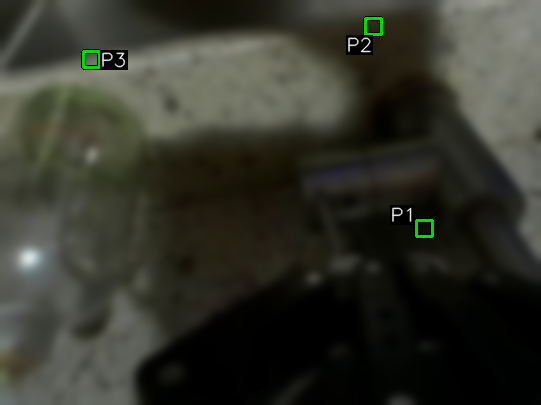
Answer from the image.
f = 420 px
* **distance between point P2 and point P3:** 16.8 cm.
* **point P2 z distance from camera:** 24.9 cm.
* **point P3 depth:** 25.7 cm.
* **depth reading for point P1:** 28.2 cm.
